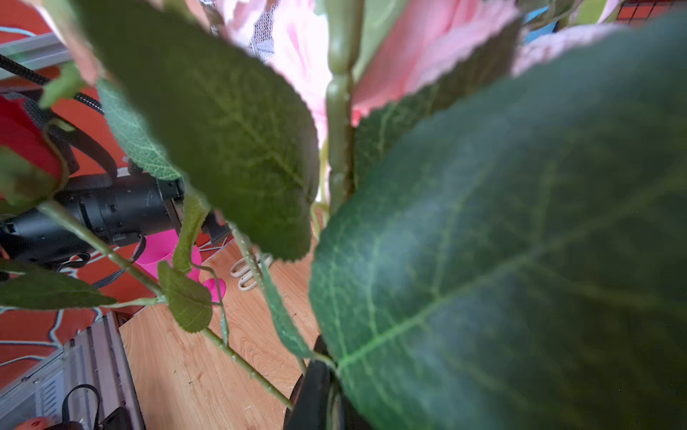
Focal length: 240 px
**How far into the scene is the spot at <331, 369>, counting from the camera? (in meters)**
around 0.075 metres

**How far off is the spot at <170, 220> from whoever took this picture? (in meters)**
around 0.227 metres

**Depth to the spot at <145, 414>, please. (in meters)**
around 0.384 metres

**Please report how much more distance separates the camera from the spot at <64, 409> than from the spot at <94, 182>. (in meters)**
around 0.193 metres

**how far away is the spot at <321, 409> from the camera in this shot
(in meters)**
around 0.061 metres

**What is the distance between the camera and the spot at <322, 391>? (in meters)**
around 0.065 metres

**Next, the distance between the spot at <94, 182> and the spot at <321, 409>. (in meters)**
around 0.261 metres

